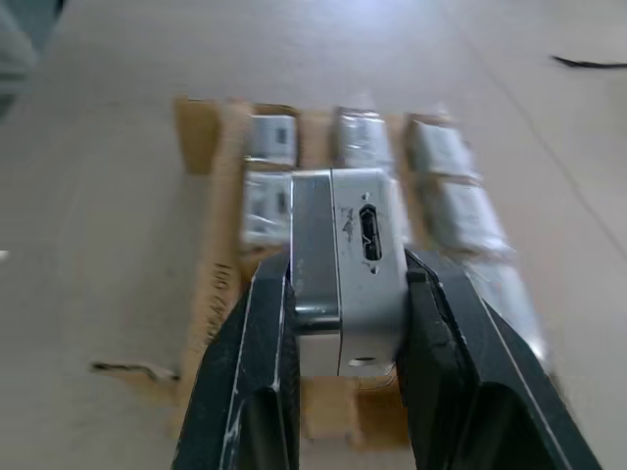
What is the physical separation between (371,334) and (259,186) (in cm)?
12.1

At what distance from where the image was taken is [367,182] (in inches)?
3.48

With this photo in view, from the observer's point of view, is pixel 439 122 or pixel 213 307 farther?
pixel 439 122

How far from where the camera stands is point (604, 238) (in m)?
0.23

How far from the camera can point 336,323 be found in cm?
7.6

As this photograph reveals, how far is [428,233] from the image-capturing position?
0.19m

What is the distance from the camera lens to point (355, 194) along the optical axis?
0.286 feet

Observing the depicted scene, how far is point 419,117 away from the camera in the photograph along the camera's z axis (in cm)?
22.9

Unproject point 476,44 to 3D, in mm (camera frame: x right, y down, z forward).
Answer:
(165, -186, 379)

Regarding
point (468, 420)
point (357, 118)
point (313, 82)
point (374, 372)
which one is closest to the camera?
point (468, 420)

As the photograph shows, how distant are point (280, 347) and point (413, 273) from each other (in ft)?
0.11

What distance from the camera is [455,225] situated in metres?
0.18

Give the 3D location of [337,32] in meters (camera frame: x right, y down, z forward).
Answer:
(0.027, -0.190, 0.365)

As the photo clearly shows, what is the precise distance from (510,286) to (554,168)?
155 mm

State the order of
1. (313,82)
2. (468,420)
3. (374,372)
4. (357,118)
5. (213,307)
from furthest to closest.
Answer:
(313,82) > (357,118) > (213,307) > (374,372) > (468,420)

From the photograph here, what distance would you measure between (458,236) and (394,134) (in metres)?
0.08

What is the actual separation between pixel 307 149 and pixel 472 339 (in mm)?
168

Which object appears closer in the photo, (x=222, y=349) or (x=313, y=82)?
(x=222, y=349)

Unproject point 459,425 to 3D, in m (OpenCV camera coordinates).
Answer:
(0.024, 0.031, 0.061)

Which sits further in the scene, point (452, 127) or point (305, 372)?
point (452, 127)

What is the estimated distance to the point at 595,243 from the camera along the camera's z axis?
0.23 meters

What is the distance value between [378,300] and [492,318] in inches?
0.81

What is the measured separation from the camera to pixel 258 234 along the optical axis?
0.17 m
